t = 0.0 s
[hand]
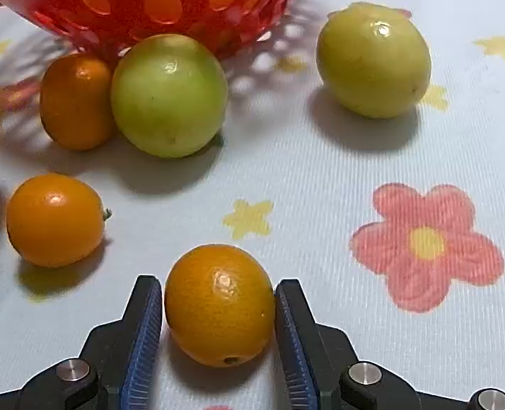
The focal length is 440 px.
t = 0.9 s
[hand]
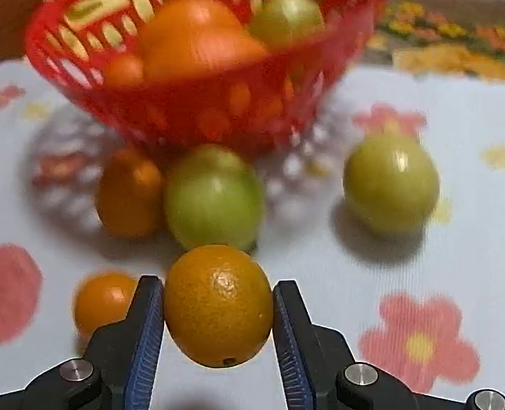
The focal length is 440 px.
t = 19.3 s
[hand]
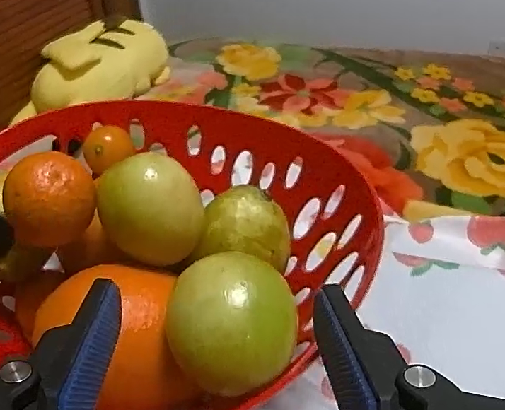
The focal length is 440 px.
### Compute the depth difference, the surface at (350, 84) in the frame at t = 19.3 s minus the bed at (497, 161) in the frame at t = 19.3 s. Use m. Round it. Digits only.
0.30

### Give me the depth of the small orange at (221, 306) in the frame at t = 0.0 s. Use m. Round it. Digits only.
0.11

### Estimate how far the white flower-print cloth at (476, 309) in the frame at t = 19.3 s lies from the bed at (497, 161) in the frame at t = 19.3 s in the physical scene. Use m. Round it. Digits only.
0.67

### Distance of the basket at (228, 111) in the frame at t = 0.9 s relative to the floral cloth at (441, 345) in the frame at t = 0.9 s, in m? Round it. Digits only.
0.14

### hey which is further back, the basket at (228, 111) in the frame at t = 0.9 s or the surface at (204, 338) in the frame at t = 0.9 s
basket at (228, 111) in the frame at t = 0.9 s

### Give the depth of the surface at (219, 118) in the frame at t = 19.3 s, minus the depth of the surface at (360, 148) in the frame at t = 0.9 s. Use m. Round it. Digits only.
0.07

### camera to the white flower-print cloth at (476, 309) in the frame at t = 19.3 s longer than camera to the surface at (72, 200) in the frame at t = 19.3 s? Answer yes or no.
yes

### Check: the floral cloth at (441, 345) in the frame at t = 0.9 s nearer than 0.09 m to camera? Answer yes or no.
no

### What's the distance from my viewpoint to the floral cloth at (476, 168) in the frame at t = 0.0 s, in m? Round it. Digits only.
0.16

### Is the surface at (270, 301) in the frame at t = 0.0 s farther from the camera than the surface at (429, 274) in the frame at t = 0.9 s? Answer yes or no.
no

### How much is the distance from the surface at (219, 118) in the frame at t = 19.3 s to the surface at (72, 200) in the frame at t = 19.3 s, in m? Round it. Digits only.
0.13

